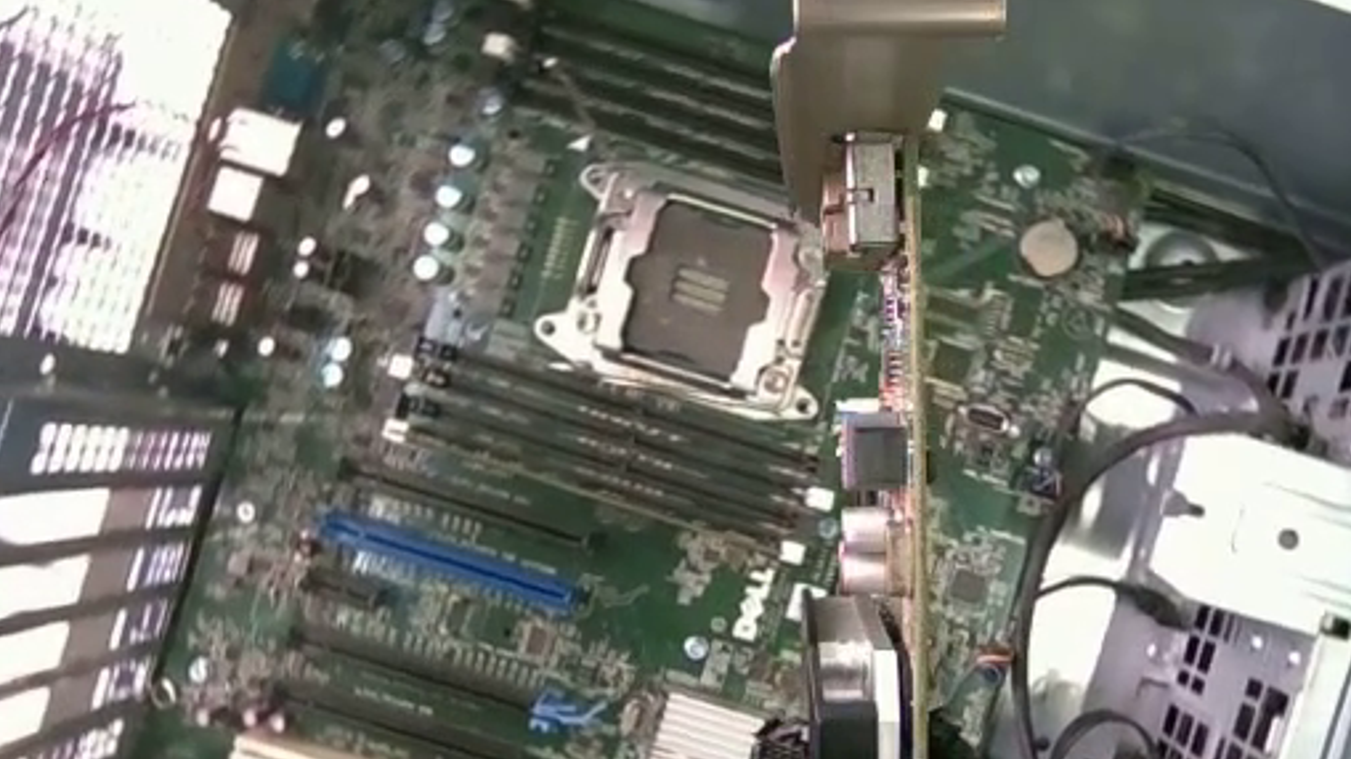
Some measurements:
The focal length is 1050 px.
| the CPU socket located at <699, 287> aperture needed | 3.4 inches |
